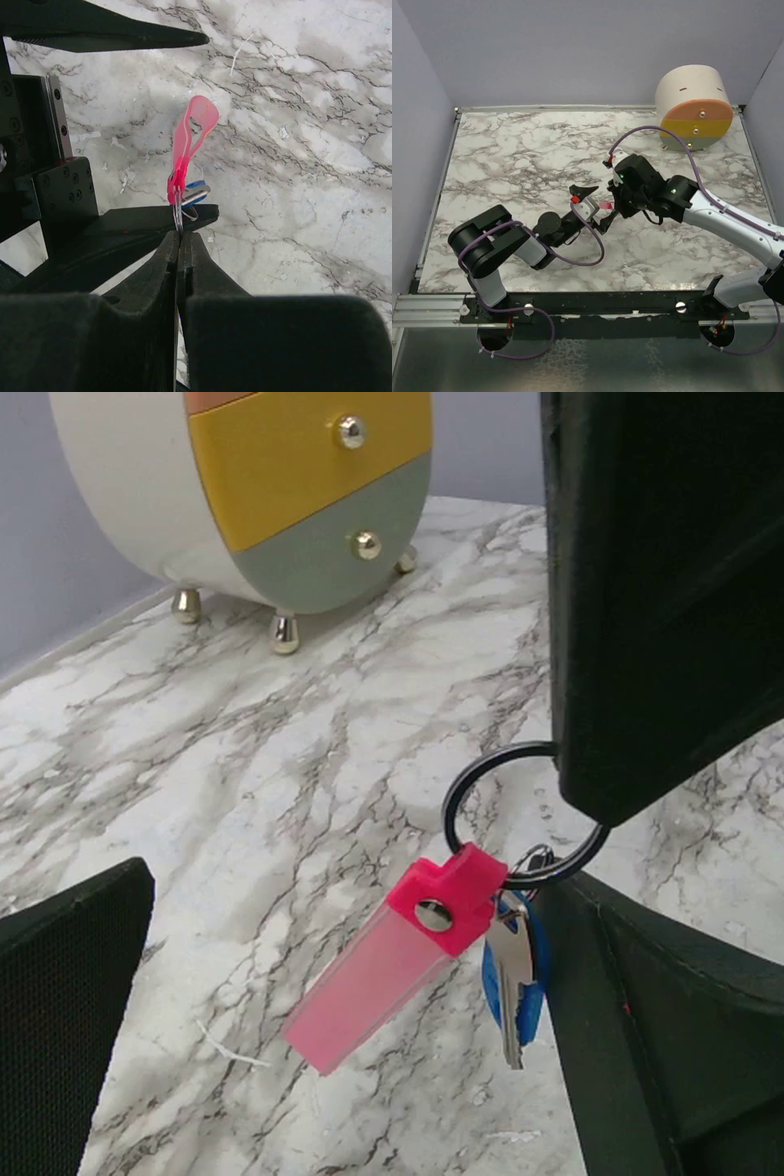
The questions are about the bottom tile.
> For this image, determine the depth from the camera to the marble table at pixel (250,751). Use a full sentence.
The depth of the marble table at pixel (250,751) is 40.8 centimeters.
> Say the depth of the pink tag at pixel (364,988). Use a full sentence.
Relative to the camera, the pink tag at pixel (364,988) sits at a depth of 15.1 centimeters.
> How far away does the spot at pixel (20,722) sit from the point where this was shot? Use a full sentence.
From the lens, the spot at pixel (20,722) is about 47.5 centimeters away.
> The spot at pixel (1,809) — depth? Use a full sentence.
The camera sees the spot at pixel (1,809) at a depth of 39.9 centimeters.
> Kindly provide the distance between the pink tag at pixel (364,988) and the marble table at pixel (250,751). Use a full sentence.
Taking depth into account, the pink tag at pixel (364,988) and the marble table at pixel (250,751) are 28.0 centimeters apart.
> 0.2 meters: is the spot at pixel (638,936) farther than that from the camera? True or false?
False.
